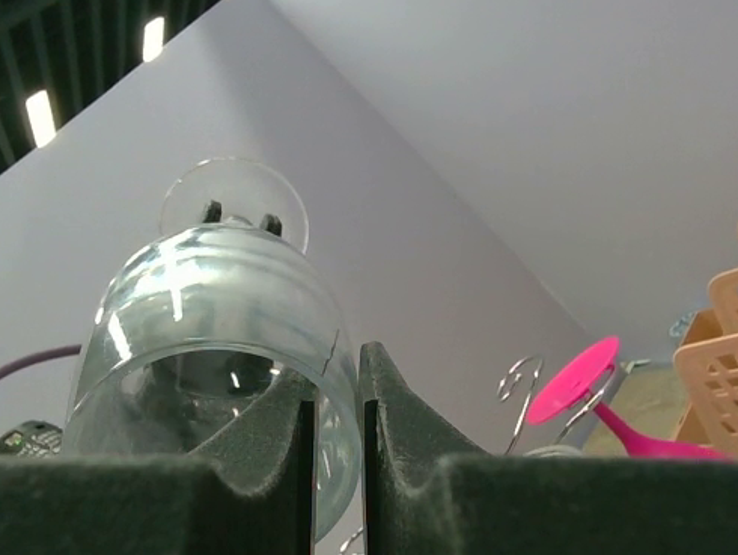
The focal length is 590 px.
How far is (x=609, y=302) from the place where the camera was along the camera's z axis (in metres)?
0.967

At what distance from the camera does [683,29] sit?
0.613m

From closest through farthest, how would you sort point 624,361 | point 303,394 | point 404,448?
point 404,448, point 303,394, point 624,361

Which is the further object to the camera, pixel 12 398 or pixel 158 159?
pixel 158 159

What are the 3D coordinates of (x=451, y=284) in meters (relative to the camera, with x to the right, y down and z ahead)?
(0.134, 0.012, 0.980)

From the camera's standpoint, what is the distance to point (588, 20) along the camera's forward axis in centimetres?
66.8

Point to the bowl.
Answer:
(201, 329)

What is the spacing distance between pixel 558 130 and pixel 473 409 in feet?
1.435

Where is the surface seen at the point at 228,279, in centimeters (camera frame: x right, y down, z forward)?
(-3.5, 0.1, 14.4)

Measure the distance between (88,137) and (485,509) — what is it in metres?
0.928

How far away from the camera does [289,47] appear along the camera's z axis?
971 millimetres

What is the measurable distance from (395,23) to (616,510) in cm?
89.2

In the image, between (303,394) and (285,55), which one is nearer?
(303,394)

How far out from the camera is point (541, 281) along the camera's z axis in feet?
3.408

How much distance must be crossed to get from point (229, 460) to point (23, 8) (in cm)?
255.6

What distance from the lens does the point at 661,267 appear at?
0.845 meters

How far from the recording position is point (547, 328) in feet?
3.366

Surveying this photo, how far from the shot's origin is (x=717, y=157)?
2.233 feet
